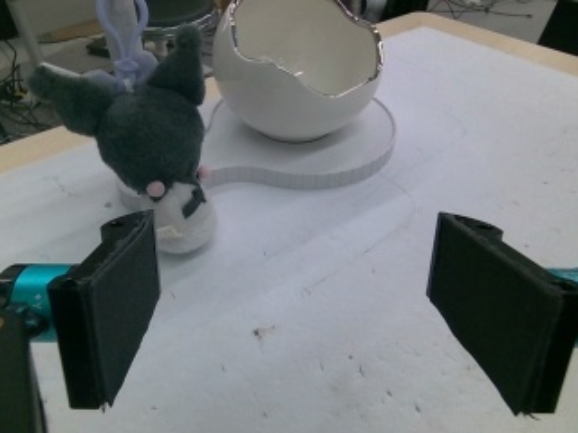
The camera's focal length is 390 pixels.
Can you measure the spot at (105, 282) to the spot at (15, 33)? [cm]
roughly 263.3 centimeters
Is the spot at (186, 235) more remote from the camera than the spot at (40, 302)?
yep
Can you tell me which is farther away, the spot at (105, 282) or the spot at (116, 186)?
the spot at (116, 186)
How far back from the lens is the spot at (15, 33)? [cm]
roughly 200.9 centimeters
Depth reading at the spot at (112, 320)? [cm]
roughly 7.2 centimeters
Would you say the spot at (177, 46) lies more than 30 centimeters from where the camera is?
nope
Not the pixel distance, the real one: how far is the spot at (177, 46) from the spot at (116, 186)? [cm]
roughly 13.7 centimeters
